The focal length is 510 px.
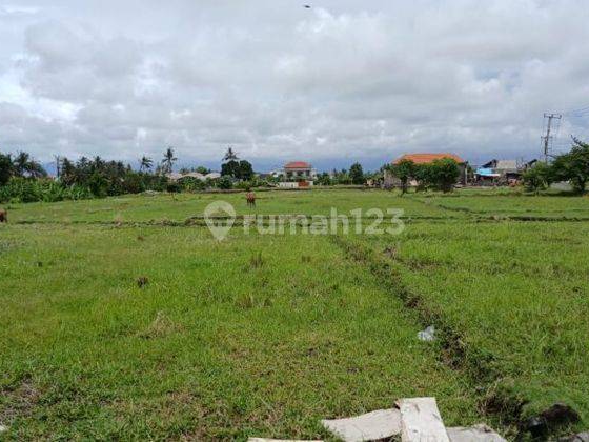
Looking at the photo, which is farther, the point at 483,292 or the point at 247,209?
the point at 247,209

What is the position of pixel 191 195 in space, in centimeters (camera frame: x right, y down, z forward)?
(-990, -249, 4920)

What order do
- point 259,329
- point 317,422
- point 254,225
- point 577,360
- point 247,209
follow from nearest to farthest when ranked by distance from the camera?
point 317,422
point 577,360
point 259,329
point 254,225
point 247,209

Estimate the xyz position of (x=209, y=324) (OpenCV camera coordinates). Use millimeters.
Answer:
(-1147, 1406, 6902)

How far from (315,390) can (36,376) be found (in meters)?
2.93

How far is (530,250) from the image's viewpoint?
11.6 metres

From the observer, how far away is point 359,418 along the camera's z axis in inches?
175

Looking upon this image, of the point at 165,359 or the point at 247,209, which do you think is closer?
the point at 165,359

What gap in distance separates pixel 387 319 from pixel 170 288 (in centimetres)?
385

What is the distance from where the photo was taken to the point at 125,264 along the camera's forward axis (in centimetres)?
1111

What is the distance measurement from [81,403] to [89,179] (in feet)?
166

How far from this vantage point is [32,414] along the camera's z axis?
466 cm

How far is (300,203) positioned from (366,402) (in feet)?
89.7

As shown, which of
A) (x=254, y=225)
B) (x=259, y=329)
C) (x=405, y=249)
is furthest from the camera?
(x=254, y=225)

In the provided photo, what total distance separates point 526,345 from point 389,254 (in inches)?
235

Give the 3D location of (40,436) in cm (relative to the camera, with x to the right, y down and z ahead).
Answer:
(-215, 182, 433)

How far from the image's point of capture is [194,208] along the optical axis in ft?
93.3

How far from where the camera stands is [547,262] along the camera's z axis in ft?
34.1

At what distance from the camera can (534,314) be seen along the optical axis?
681cm

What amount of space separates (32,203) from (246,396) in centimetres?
3997

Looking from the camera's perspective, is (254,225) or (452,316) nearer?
(452,316)

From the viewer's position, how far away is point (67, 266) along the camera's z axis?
10811 millimetres

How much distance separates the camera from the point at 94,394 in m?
4.99
